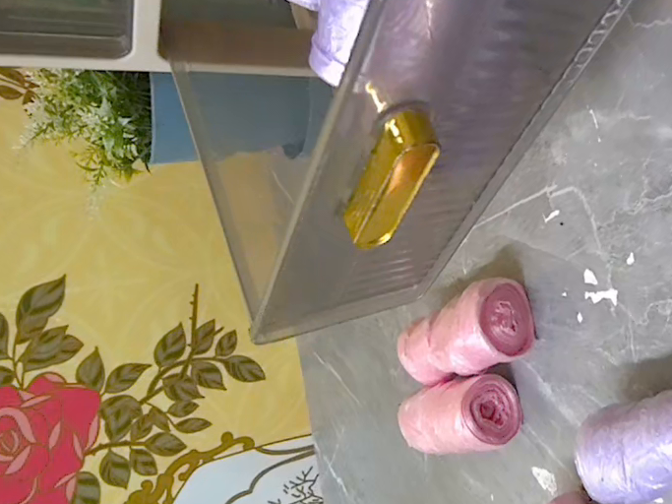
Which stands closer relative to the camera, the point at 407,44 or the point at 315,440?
the point at 407,44

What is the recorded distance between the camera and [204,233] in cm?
83.5

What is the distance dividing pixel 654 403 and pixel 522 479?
0.162m

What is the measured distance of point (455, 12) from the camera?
0.445ft

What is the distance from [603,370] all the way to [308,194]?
17.9 centimetres

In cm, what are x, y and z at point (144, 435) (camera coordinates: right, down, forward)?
(-17.1, 16.8, 78.0)

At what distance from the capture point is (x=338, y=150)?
169mm

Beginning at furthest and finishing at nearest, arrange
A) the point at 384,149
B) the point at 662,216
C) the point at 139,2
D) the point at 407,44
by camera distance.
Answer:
the point at 139,2 > the point at 662,216 > the point at 384,149 > the point at 407,44

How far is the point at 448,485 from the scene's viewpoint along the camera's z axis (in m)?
0.459

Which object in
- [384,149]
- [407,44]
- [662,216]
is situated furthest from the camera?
[662,216]

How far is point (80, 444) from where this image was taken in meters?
0.767

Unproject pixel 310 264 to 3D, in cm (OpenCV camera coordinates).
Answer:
(-0.5, 0.3, 21.5)

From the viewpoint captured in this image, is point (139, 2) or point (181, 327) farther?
point (181, 327)

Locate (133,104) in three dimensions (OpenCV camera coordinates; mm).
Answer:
(-134, -101, 564)

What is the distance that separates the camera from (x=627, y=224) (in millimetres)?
265

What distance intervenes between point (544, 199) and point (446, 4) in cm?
20.5

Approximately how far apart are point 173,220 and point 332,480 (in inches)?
12.49

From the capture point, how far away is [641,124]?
25.0cm

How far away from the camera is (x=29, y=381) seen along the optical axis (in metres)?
0.769

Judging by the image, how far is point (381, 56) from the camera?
142 millimetres

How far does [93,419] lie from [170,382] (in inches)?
2.69

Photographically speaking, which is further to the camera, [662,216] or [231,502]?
[231,502]

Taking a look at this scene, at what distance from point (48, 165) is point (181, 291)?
16.9cm
